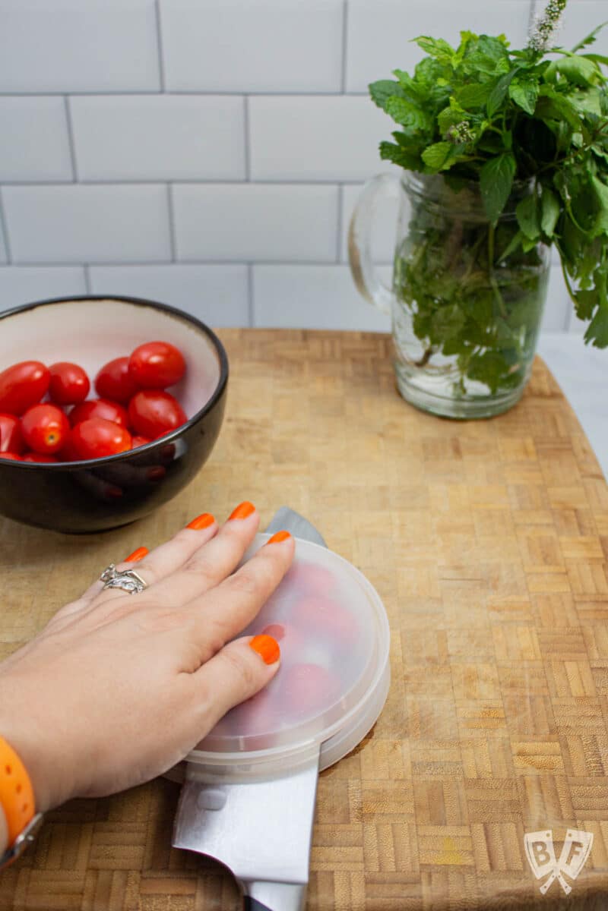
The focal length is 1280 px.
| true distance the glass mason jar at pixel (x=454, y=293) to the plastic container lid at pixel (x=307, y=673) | 23.0 centimeters. |
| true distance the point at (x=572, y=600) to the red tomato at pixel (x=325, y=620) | 12.7 centimeters. |
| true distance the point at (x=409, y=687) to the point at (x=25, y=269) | 46.7 centimeters. |
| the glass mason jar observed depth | 67.8 centimeters. |
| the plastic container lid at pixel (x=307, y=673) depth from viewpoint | 56.0 centimeters. |
